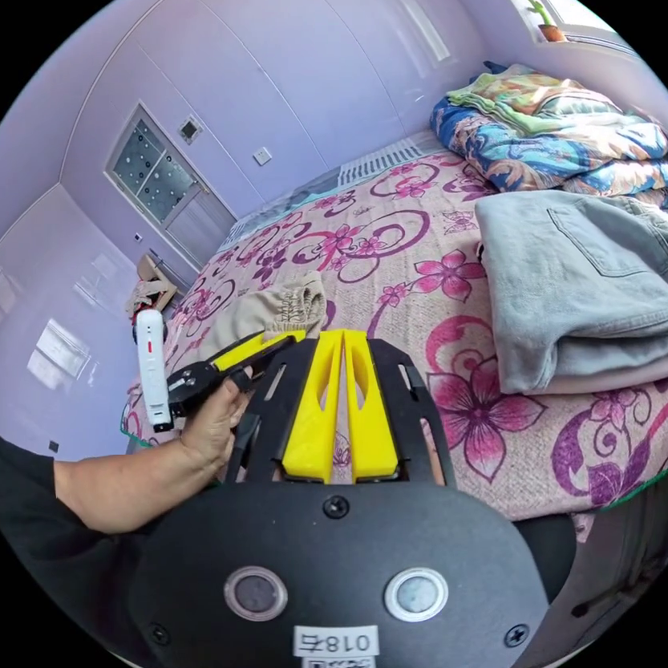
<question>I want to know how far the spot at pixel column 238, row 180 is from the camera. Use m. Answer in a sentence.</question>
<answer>From the viewpoint of this photo, the spot at pixel column 238, row 180 is 1.208 meters away.</answer>
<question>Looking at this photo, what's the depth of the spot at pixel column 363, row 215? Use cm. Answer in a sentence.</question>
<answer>From where the picture was taken, the spot at pixel column 363, row 215 is about 53.0 centimeters away.</answer>
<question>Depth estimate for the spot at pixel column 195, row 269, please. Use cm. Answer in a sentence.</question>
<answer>Seen from the camera, the spot at pixel column 195, row 269 lies at a depth of 185.0 centimeters.</answer>
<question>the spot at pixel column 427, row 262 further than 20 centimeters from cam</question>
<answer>Yes.</answer>
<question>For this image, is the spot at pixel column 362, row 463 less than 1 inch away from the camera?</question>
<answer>No.</answer>
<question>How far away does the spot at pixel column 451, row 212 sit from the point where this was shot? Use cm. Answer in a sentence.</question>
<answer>The z-distance from the camera to the spot at pixel column 451, row 212 is 37.3 centimeters.</answer>
